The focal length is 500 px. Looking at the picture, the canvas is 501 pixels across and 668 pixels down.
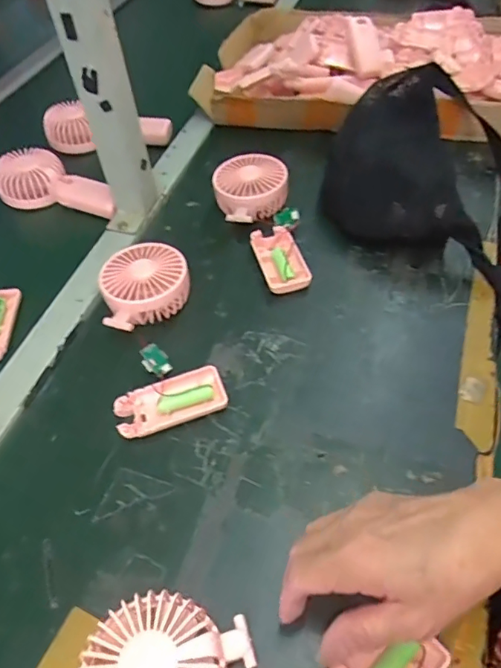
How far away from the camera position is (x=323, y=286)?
0.532m

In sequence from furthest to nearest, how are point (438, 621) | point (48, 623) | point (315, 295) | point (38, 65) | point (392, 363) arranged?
point (38, 65) > point (315, 295) > point (392, 363) > point (48, 623) > point (438, 621)

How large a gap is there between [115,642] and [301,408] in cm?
22.2

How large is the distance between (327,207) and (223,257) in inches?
5.83

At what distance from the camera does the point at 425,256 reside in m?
0.534

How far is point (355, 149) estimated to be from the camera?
0.631 meters

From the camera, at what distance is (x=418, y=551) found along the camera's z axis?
0.842ft

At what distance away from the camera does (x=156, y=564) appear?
0.367 meters

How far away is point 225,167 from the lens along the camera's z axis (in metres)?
0.612

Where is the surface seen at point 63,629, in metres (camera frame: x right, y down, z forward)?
(-0.128, 0.202, 0.344)

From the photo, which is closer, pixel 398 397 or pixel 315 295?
pixel 398 397

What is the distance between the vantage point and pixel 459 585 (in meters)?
0.253

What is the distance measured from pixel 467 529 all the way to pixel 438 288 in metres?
0.310

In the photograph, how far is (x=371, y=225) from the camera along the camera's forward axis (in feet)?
1.821

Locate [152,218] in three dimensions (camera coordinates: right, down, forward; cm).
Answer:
(-12.4, -14.7, 63.9)

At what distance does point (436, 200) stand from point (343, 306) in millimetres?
154

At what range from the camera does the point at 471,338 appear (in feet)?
1.538

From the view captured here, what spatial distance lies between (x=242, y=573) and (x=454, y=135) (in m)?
0.612

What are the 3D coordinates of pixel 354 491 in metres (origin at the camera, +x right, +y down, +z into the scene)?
(0.080, 0.121, 0.386)

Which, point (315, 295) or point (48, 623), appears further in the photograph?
point (315, 295)

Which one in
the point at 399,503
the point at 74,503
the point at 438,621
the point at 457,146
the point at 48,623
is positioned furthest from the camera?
the point at 457,146

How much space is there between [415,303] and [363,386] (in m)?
0.113

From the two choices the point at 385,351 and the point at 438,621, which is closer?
the point at 438,621
